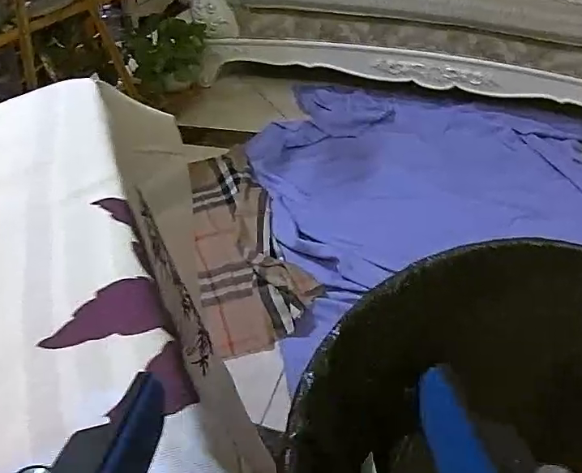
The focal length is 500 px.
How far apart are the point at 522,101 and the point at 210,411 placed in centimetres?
160.5

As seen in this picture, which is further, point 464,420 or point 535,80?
point 535,80

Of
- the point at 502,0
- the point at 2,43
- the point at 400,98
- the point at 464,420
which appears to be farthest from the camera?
the point at 400,98

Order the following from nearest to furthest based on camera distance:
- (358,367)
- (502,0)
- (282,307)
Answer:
(358,367)
(282,307)
(502,0)

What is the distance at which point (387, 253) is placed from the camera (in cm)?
104.5

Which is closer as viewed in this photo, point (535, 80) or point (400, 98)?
point (535, 80)

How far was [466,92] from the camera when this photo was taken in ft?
4.985

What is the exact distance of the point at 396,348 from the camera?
272 millimetres

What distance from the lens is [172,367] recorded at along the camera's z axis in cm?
15.6

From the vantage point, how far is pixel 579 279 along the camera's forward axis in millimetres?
270

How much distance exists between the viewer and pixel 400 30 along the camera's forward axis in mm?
1395

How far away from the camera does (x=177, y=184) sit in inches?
18.94

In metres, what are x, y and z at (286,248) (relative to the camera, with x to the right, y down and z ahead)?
(-0.010, 0.026, 1.080)

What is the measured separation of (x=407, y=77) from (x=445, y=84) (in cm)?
12.2

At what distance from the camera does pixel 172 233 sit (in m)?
0.452

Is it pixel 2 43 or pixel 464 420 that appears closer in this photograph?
pixel 464 420

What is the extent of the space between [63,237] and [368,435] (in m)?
0.201

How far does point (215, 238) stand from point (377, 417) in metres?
0.886

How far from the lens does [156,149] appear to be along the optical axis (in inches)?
17.27

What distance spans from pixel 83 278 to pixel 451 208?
1058 mm

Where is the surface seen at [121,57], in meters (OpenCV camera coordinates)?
(-0.490, -0.522, 1.318)

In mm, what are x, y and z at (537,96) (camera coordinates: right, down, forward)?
(762, -438, 1365)
